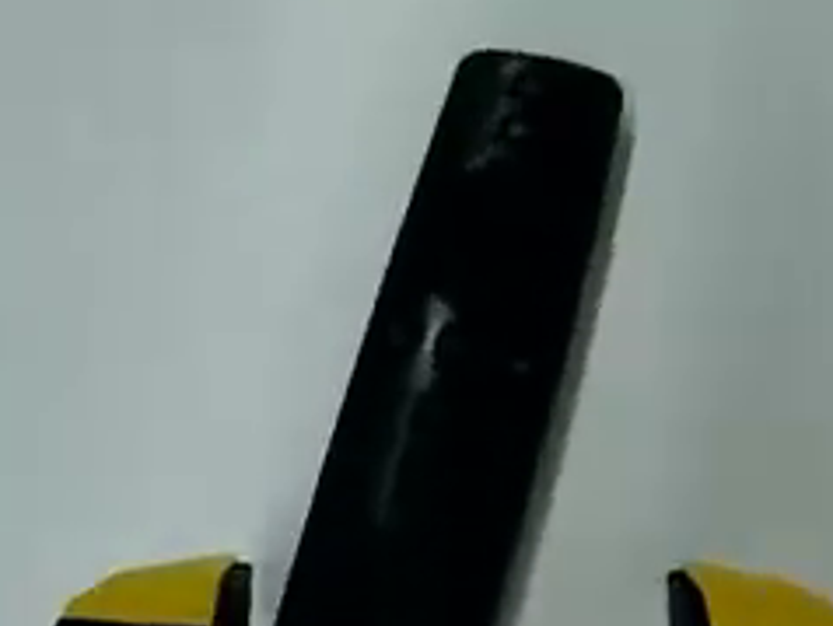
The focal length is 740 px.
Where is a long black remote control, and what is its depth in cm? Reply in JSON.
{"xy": [418, 508], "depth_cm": 12.1}
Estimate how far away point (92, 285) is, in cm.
15.4
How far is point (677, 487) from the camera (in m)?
0.133
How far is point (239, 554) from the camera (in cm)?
13.0
